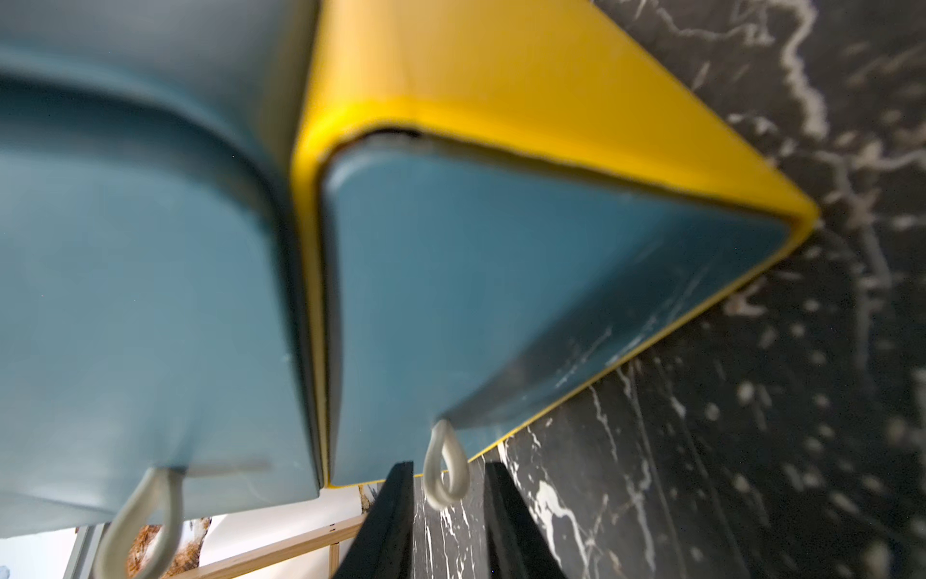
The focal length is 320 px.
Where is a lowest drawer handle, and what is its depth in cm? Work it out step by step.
Position in the image: (445, 447)
Opposite edges: (424, 464), (468, 464)
Apparent size = 468 - 424 = 44 px
Real size ≈ 1.2 cm
Depth = focal length · real size / apparent size = 320 · 1.2 / 44 = 8.7 cm
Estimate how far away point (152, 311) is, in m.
0.046
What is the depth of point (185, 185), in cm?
3.6
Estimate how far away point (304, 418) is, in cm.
7.7
